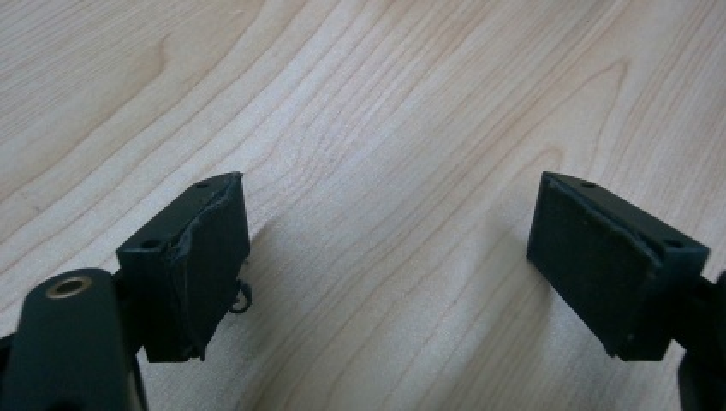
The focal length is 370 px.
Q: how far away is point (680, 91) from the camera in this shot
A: 0.125 meters
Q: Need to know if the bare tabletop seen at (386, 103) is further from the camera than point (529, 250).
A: yes
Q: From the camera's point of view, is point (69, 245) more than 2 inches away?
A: yes
